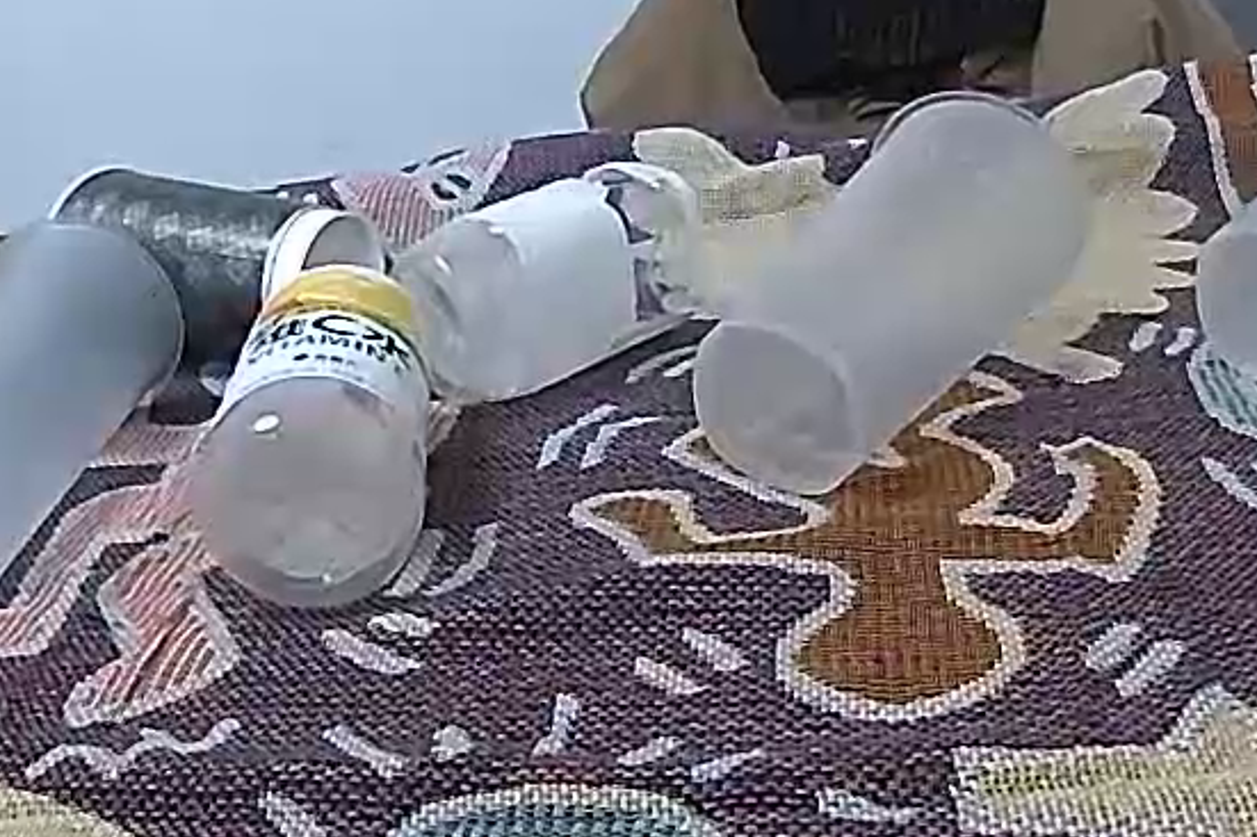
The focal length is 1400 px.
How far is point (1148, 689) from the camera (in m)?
0.290
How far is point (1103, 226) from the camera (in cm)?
56.4
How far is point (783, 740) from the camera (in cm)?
30.0
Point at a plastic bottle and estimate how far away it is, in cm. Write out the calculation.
Location: (530, 293)
Endpoints: (528, 193), (592, 364)
Span in the image = √((592 - 528)² + (364 - 193)²) = 183 px
True span ≈ 6.4 cm
Distance from the camera = focal length × true span / span in the image = 1400 × 6.4 / 183 = 49.0 cm
